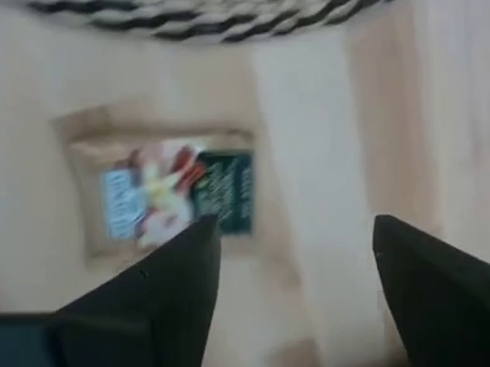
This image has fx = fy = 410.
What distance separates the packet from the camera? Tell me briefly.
I'd say 18.6 cm.
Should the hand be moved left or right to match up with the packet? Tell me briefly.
The answer is left.
